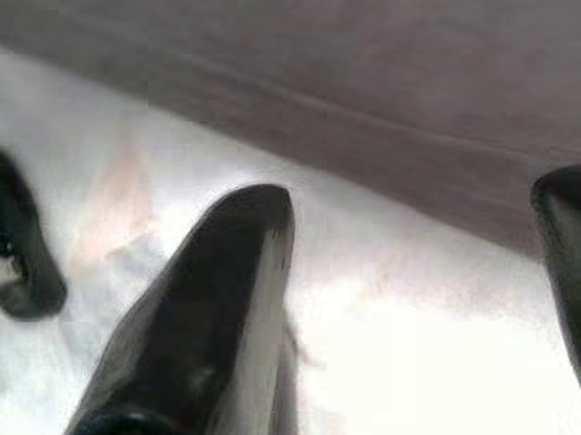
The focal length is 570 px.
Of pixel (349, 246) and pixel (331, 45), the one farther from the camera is pixel (349, 246).
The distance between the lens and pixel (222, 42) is 22.3cm.
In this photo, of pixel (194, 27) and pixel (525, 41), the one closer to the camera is pixel (525, 41).
